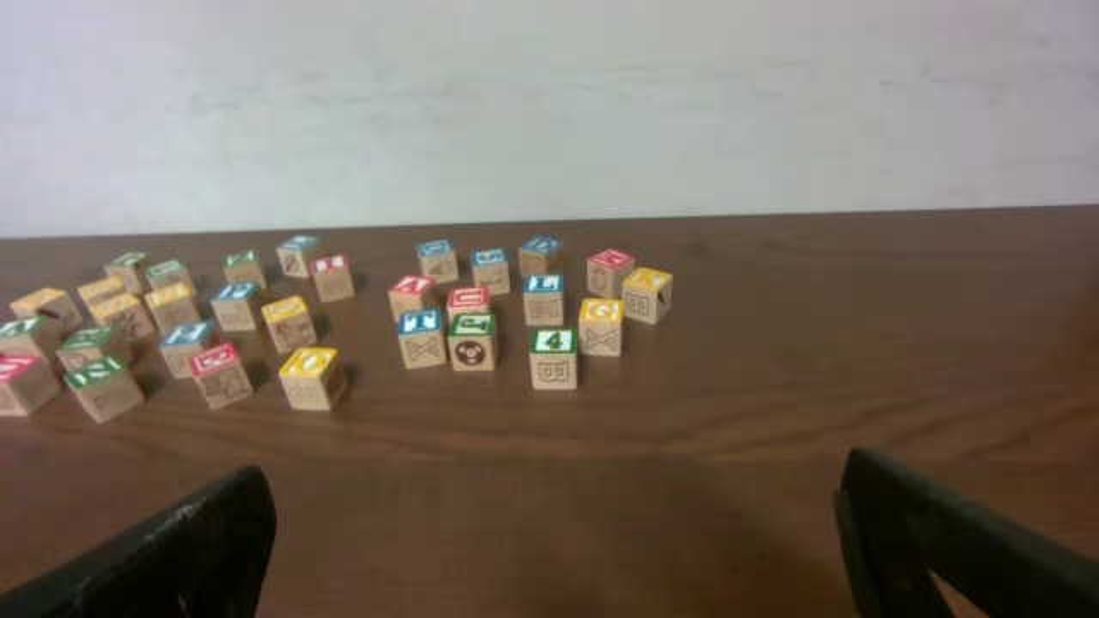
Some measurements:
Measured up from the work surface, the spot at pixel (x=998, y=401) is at 0.0 cm.
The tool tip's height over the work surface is 16.7 cm.
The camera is 24.6 cm above the work surface.
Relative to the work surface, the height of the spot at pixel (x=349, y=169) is 6.6 cm.
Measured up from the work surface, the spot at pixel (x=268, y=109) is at 13.4 cm.
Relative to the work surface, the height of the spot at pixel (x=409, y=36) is 19.4 cm.
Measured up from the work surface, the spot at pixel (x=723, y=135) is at 8.7 cm.
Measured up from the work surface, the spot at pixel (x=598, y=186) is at 3.7 cm.
